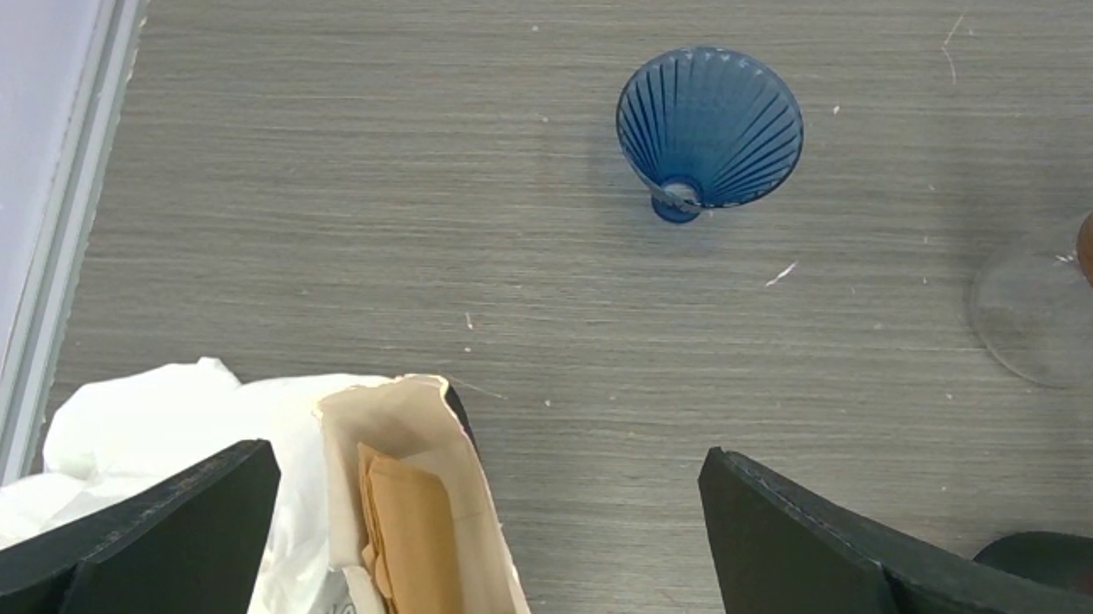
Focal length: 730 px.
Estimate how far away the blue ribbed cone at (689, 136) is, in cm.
37.3
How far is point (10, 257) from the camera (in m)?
0.482
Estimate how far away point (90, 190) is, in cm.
46.7
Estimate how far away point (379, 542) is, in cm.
28.4
